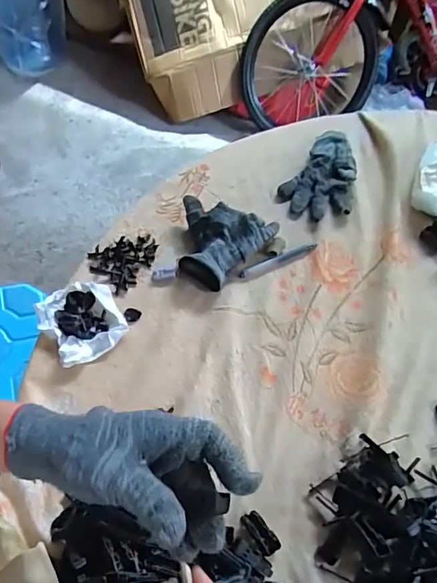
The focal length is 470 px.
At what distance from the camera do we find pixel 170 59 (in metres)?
2.05

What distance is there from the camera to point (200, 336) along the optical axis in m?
0.60

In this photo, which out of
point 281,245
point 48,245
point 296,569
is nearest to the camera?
point 296,569

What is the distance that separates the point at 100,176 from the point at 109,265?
4.475 feet

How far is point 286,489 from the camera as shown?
51.2 cm

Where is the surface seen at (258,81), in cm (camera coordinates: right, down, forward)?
(14.0, -81.5, 211.7)

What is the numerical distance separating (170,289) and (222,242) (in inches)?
3.68

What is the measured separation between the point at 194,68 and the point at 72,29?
79.7cm

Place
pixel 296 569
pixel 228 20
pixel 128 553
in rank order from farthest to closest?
pixel 228 20 > pixel 296 569 > pixel 128 553

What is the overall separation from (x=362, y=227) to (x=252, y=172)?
0.19 metres

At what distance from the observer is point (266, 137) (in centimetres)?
83.6

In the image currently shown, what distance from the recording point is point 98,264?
0.64 m

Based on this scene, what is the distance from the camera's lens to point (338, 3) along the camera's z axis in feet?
6.68

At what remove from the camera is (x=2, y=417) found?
29.7 cm

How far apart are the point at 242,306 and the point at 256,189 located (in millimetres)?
199

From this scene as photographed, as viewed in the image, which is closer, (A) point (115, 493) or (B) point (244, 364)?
(A) point (115, 493)

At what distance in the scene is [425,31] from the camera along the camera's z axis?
2.08m

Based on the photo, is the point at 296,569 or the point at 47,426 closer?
the point at 47,426

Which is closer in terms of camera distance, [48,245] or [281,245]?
[281,245]

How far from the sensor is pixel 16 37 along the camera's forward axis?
2.07m

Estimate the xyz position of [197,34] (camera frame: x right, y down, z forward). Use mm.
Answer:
(-101, -963, 2032)

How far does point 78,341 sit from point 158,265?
0.525ft

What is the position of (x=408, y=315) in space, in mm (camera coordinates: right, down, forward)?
(245, 39, 655)
